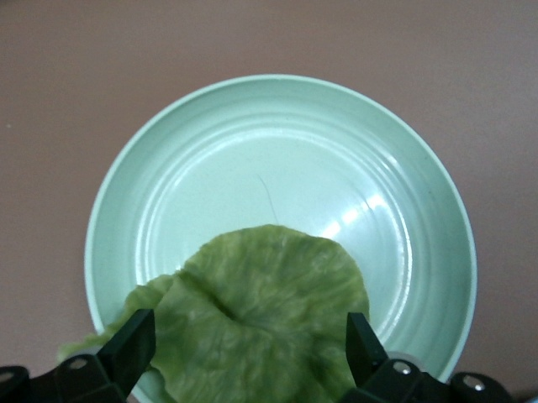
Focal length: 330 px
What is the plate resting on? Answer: The plate is resting on a plain brown surface.
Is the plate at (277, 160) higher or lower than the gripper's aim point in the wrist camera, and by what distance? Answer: 8.6 centimeters up
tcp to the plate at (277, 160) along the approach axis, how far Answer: 4.6 centimeters
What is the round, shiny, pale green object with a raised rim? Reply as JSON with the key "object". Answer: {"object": "plate"}
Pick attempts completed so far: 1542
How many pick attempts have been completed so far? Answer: So far, 1542 pick attempts have been completed.
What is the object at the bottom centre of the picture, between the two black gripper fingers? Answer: a green lettuce leaf
